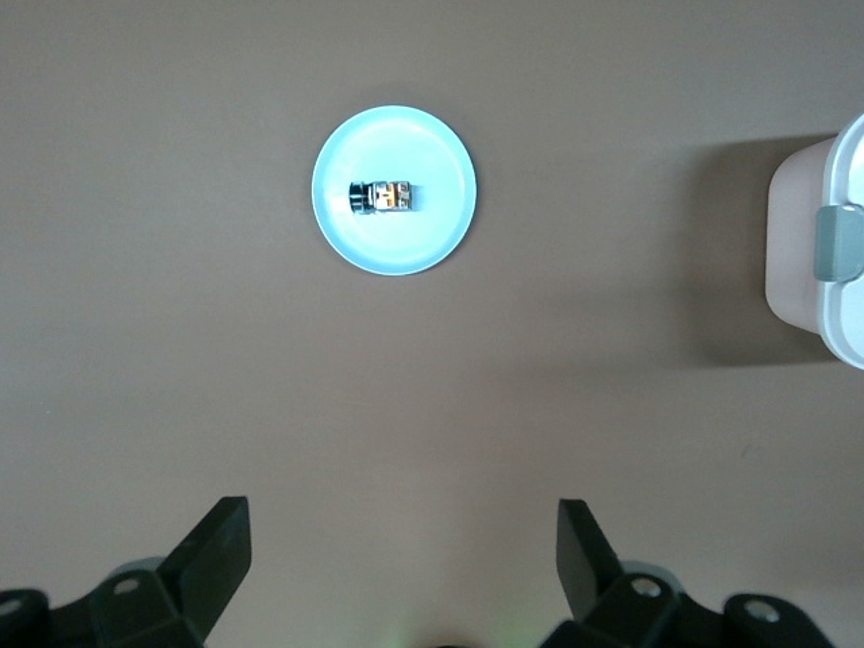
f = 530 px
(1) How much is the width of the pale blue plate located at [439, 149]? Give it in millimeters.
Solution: Best guess: 186 millimeters.
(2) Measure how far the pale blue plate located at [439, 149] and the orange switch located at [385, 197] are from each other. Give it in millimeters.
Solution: It comes to 82 millimeters.
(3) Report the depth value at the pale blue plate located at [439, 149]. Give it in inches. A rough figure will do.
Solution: Around 23 inches.
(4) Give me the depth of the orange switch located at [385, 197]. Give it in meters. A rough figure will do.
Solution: It's about 0.58 meters away.
